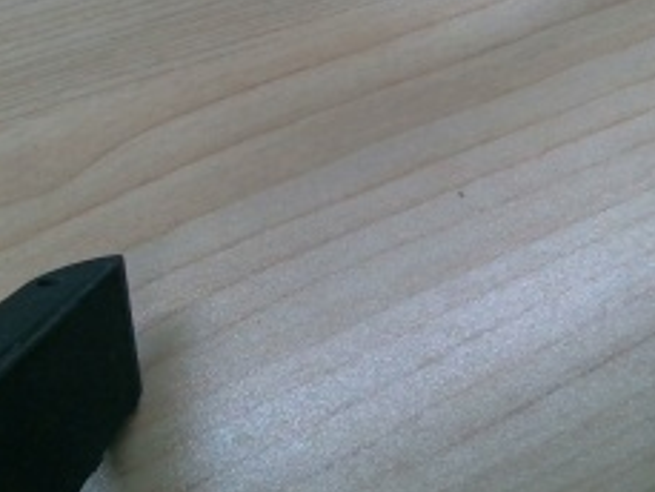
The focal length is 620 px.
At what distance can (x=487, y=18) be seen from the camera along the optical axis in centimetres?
6.5

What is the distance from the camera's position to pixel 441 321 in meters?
0.05

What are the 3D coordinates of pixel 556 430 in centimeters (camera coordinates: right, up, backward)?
(1.8, -1.4, -4.7)

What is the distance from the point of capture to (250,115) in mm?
61

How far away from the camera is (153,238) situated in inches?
2.20

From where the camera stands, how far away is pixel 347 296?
0.05 meters

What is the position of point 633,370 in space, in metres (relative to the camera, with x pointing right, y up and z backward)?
(0.025, -0.010, -0.048)

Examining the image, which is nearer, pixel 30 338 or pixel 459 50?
pixel 30 338

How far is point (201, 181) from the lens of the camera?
0.191 feet

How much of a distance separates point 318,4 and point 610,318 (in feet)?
0.14

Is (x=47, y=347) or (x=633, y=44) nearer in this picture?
(x=47, y=347)

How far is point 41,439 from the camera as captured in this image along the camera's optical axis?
0.115 feet

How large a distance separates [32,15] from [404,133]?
4.3 centimetres

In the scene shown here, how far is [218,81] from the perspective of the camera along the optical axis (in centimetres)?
6.3

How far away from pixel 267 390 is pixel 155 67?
0.117 feet

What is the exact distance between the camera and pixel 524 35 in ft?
0.21

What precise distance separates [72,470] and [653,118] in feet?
0.19

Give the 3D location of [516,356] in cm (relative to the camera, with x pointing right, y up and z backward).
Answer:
(1.5, -0.9, -4.9)

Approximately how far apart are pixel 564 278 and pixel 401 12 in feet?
0.11

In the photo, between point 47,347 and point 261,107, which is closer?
point 47,347

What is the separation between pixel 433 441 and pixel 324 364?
0.034ft
